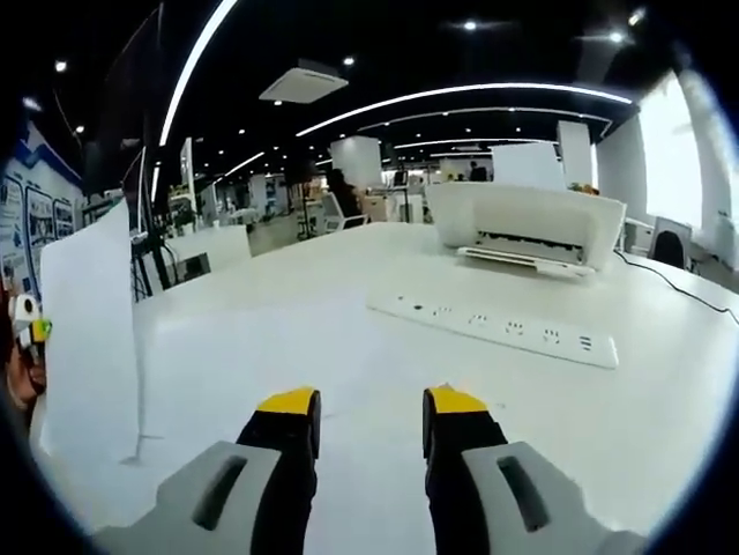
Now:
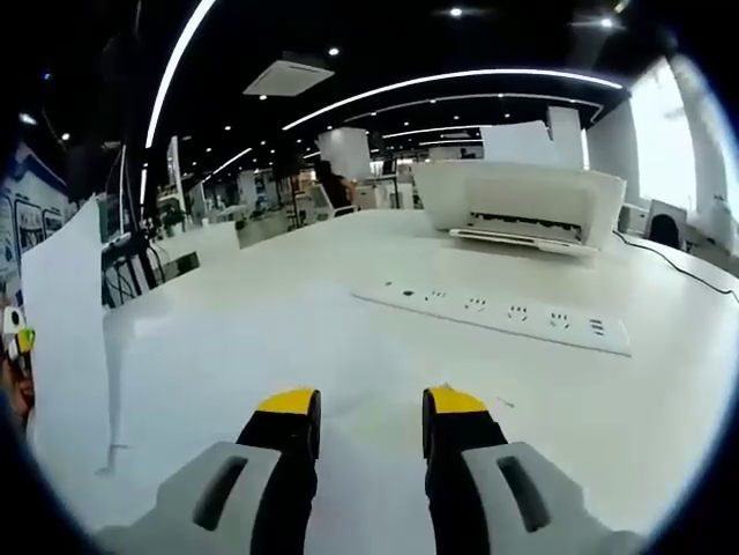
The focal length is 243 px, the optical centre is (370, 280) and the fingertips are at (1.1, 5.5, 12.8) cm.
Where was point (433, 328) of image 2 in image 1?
[434, 339]
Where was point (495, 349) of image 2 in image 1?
[492, 359]
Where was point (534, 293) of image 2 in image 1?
[531, 310]
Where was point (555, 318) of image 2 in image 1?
[548, 334]
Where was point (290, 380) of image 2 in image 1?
[296, 380]
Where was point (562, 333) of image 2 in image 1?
[554, 348]
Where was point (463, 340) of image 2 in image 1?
[464, 350]
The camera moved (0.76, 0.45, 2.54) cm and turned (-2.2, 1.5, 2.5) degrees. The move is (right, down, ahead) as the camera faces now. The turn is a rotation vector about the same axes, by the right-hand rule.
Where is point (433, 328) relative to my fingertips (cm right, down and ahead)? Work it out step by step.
Match in image 1: (434, 339)
Lens distortion: small
Corrected for the turn = (434, 339) rotated by (2.2, -1.5, -2.5) degrees = (429, 326)
Parallax in x = 429 − 433 = -4 px, too small to triangulate
Estimated depth ≈ 19.4 cm
Right of the camera ≈ 5.2 cm
Down from the camera ≈ 4.0 cm
Offset = (right, down, depth) − fingertips = (5.2, 4.0, 19.4) − (1.1, 5.5, 12.8) = (4.1, -1.5, 6.6) cm
Would closing now pinch that exact spot? no
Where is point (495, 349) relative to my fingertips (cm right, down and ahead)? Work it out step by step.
Match in image 1: (492, 359)
Lens distortion: too large to triangulate
Estimated depth ≈ 15.7 cm
Right of the camera ≈ 9.3 cm
Down from the camera ≈ 5.1 cm
Offset = (right, down, depth) − fingertips = (9.3, 5.1, 15.7) − (1.1, 5.5, 12.8) = (8.2, -0.4, 2.9) cm
Would closing now pinch that exact spot? no
